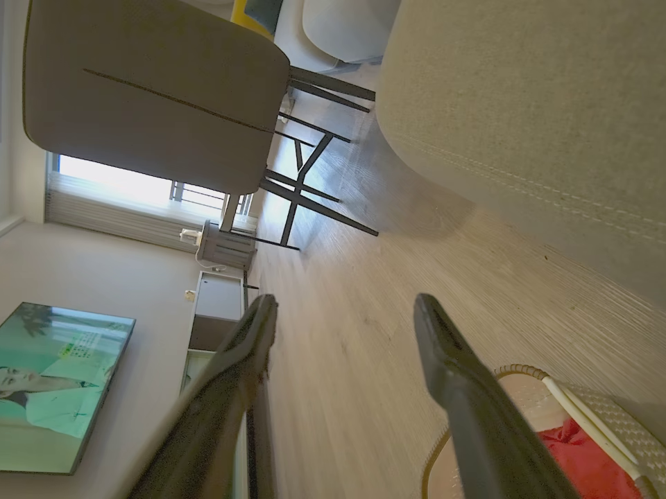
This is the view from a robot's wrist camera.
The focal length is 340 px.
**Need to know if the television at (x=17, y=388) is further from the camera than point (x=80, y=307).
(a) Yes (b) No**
b

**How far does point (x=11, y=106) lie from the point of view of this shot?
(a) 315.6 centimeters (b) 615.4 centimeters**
a

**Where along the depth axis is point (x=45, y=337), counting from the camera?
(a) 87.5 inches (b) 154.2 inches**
a

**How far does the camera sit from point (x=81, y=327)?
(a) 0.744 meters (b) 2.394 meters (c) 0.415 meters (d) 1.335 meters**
b

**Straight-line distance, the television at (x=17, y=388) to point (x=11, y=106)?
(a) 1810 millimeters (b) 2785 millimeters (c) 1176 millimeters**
b

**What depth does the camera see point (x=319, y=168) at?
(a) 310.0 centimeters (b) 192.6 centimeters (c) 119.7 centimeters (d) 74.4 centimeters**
b

